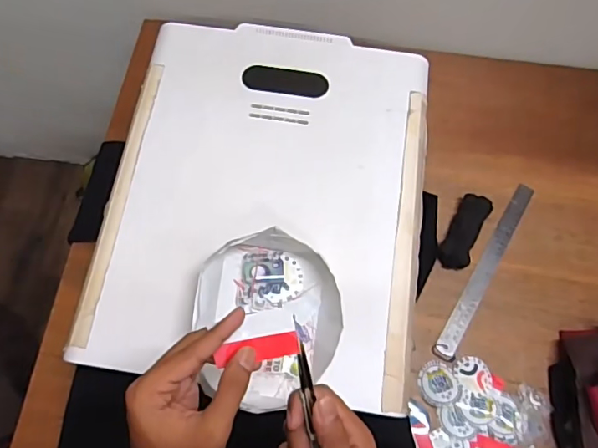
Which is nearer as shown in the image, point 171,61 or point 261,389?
point 261,389

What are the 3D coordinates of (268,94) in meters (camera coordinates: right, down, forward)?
(-0.043, -0.183, 0.702)

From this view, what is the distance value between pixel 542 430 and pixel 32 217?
1.61 meters

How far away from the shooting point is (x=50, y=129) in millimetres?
1699

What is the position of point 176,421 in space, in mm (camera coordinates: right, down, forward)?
(-86, 138, 343)

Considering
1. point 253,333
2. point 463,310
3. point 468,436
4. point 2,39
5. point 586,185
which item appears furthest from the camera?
point 2,39

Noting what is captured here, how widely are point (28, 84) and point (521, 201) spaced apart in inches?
61.45

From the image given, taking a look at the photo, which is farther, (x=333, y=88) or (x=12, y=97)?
(x=12, y=97)

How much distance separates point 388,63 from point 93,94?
1292mm

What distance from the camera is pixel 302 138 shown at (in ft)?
2.23

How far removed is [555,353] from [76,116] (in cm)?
159.4

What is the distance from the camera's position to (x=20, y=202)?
66.50 inches

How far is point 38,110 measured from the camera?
166.8 centimetres

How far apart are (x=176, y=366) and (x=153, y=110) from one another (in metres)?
0.44

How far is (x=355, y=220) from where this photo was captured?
2.114 feet

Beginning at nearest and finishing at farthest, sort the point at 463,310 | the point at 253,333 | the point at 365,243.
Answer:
the point at 253,333 < the point at 365,243 < the point at 463,310

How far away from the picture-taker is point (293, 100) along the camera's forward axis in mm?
701

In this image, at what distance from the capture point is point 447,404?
28.22 inches

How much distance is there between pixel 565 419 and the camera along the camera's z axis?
2.315 feet

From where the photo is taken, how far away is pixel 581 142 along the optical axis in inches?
36.33

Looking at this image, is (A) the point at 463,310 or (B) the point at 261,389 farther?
(A) the point at 463,310

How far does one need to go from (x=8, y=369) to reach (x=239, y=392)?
3.125ft

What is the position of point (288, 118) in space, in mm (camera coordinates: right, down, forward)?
(-14, -147, 689)
